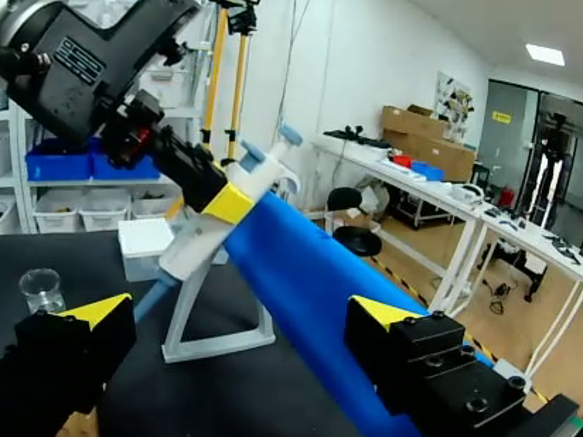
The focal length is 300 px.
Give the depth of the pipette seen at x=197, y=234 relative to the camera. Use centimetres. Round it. 22 centimetres
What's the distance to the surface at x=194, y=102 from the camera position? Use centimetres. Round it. 195 centimetres
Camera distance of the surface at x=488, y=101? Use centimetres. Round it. 452 centimetres
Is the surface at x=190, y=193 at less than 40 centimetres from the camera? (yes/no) yes
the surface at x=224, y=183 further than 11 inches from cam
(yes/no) no
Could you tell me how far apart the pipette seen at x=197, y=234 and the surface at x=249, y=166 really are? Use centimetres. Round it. 6 centimetres
